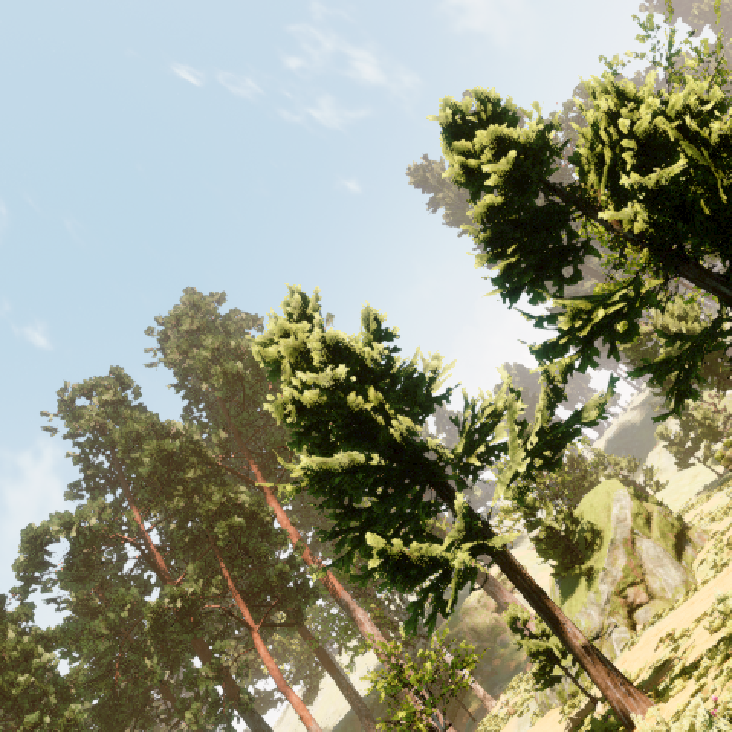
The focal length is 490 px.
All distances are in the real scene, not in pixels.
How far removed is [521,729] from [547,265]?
2251 centimetres

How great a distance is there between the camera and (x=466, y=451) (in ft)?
37.8

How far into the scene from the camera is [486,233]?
27.2 ft

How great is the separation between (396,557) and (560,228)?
5772 mm

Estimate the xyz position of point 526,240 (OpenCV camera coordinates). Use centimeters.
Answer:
(268, -210, 783)

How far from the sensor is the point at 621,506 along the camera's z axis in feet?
69.5

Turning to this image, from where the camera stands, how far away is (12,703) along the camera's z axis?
78.2 ft

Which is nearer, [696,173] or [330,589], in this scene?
[696,173]

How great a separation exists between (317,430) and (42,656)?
977 inches

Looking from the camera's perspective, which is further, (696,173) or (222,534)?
(222,534)

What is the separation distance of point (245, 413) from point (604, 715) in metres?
31.5

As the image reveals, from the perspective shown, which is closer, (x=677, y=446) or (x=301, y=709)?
(x=301, y=709)

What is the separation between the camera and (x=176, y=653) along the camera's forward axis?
98.8 ft

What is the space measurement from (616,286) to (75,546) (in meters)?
30.7

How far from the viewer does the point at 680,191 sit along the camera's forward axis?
17.9 feet

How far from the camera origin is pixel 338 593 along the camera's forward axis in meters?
31.8

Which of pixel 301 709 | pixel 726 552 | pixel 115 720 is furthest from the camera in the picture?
pixel 115 720

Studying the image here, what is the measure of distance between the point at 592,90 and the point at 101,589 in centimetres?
4111

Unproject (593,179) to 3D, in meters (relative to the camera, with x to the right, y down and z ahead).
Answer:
(3.73, -3.06, 7.58)

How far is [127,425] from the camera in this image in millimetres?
34589

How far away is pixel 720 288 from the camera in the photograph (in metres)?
6.19

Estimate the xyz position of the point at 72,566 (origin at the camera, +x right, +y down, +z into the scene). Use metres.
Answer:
(-16.74, 11.41, 30.17)

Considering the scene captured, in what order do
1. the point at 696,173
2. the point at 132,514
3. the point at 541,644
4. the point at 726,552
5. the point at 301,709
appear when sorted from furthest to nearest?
the point at 132,514 → the point at 301,709 → the point at 726,552 → the point at 541,644 → the point at 696,173
